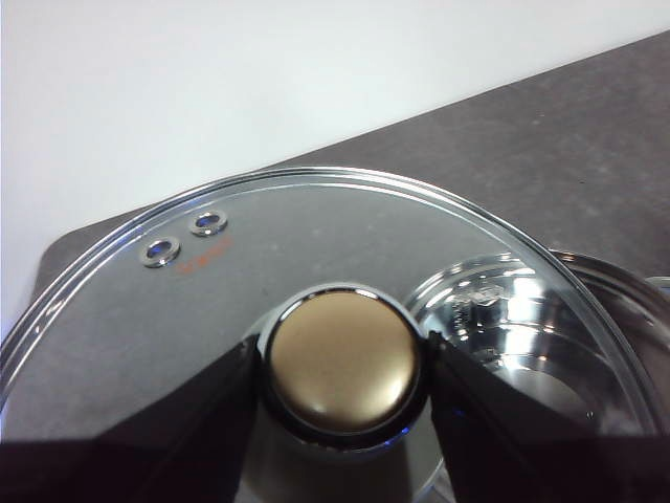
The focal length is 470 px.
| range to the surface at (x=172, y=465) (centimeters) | 8 |
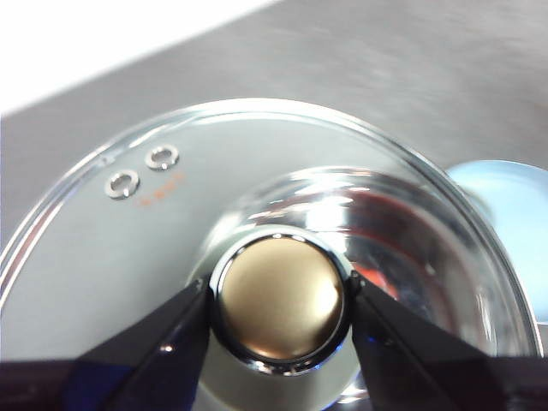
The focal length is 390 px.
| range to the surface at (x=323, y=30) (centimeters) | 72 |
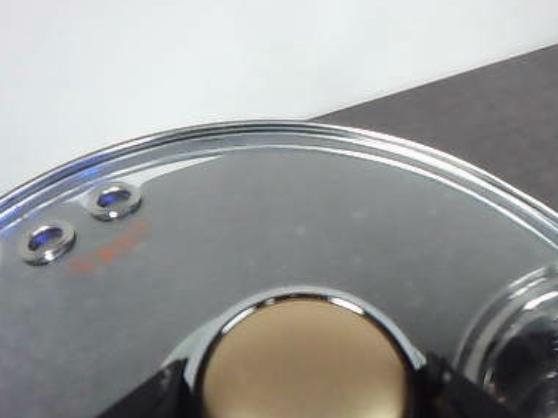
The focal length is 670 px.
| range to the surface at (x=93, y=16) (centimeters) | 75 |
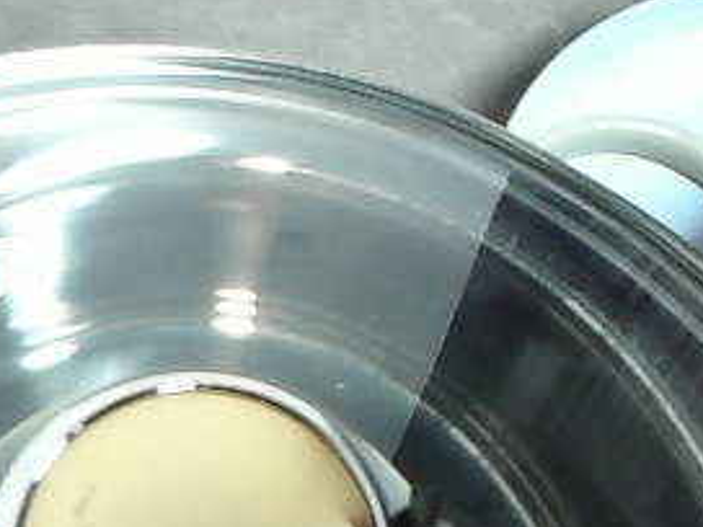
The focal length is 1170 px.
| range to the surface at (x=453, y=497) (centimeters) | 22 |
